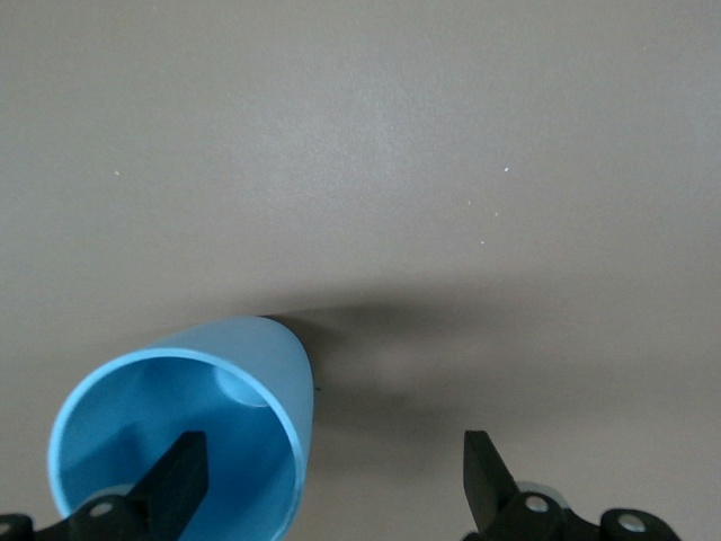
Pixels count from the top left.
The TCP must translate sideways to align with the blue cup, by 79 mm to the left.
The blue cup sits 153 mm from the camera.
